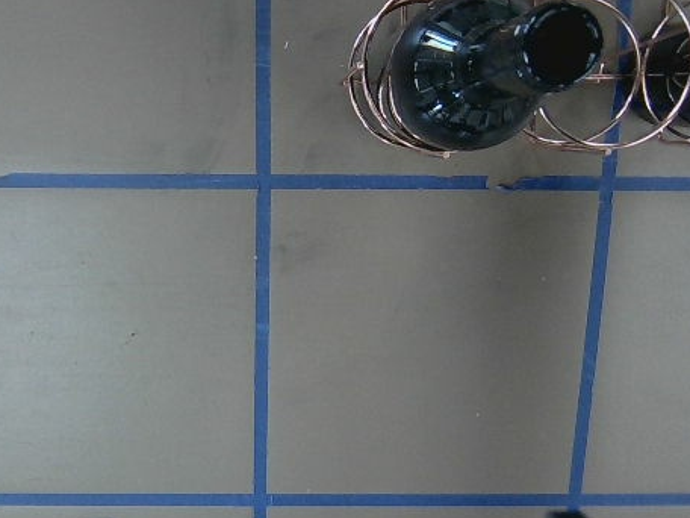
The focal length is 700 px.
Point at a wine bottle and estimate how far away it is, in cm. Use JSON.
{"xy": [474, 64], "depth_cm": 27.4}
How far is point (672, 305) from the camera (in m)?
0.500
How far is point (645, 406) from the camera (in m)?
0.515
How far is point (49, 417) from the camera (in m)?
0.514
